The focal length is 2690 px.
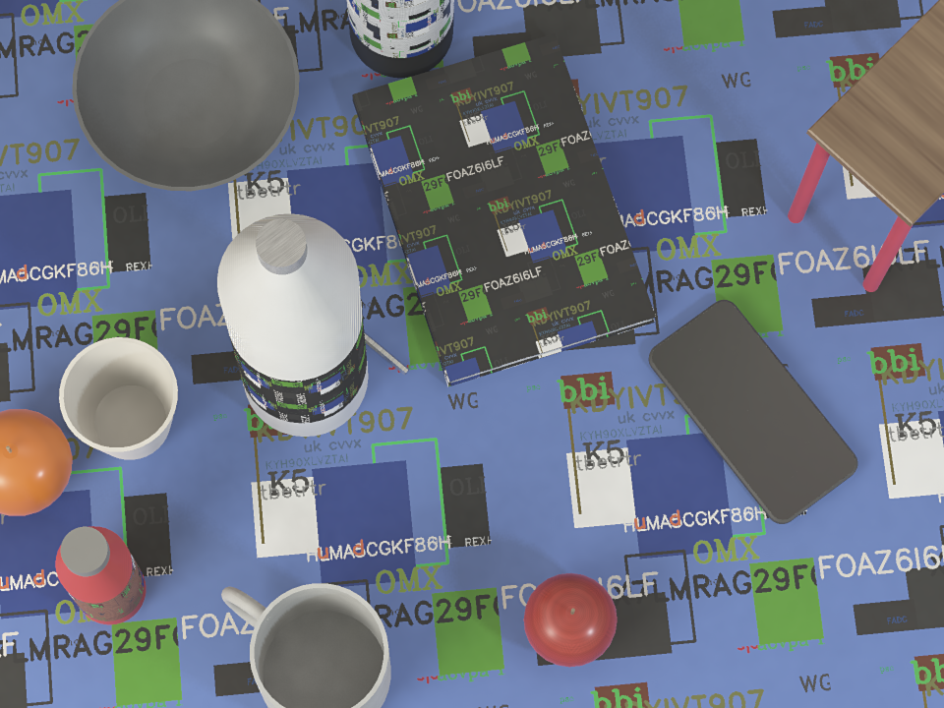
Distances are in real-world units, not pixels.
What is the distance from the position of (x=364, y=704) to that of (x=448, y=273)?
1.081 feet

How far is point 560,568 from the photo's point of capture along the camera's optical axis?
6.101ft

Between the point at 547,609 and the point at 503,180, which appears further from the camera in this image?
the point at 503,180

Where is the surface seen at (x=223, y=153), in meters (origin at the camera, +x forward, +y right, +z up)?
(1.928, -0.178, 0.144)

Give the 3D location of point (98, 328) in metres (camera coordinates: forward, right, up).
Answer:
(1.901, -0.264, 0.018)

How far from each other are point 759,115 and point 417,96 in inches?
9.79

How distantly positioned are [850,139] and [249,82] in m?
0.458

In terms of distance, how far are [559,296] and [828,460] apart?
0.725ft

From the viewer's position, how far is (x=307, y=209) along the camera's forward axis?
6.318 ft

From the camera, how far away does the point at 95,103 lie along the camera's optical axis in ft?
6.295

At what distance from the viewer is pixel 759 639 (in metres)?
1.848

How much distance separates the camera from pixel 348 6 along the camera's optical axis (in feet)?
6.201

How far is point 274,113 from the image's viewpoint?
6.305ft

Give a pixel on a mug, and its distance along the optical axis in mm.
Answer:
(316, 648), 1839 mm

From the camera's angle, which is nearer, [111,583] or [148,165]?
[111,583]

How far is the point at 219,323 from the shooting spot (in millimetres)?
1903

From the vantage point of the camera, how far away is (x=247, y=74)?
76.59 inches
